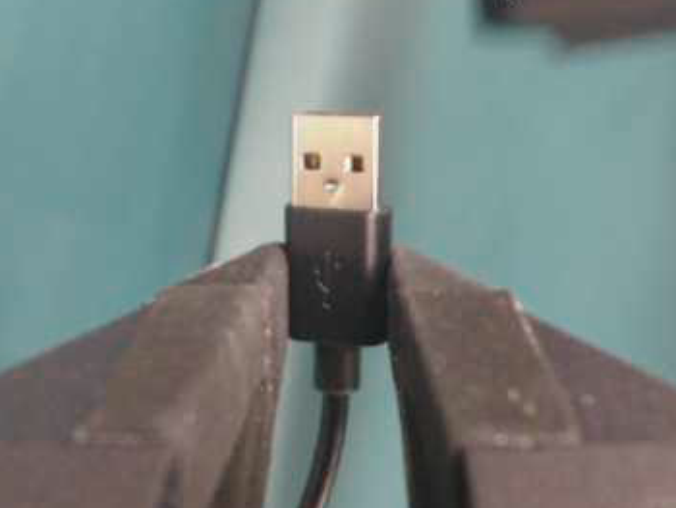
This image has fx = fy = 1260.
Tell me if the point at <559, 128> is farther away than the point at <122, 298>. Yes
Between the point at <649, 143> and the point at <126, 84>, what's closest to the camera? point at <126, 84>
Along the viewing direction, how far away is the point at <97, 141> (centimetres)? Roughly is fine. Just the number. 48
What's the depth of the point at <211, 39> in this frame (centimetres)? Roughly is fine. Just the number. 54
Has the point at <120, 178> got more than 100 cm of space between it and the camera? No
